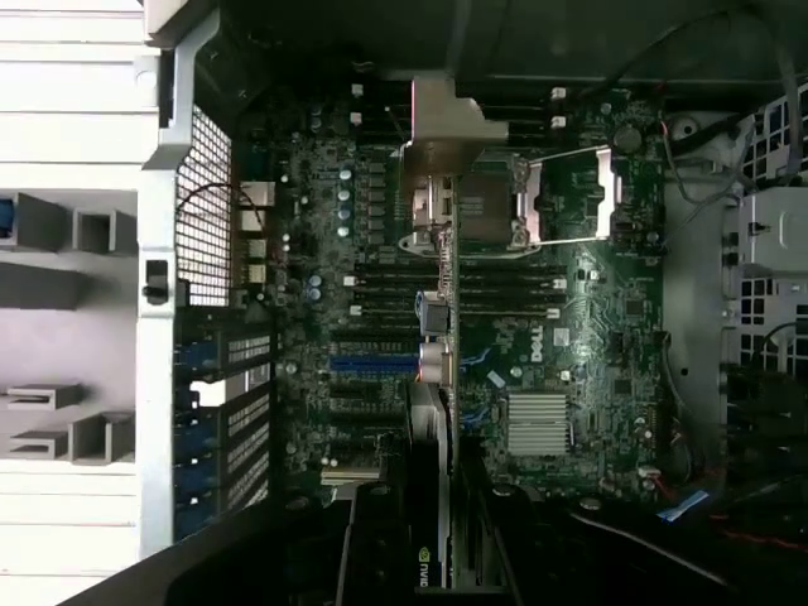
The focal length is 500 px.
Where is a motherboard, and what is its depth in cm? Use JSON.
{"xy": [548, 249], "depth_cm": 36.4}
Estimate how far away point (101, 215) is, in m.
0.35
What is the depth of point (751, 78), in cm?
35.3
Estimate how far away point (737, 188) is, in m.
0.37
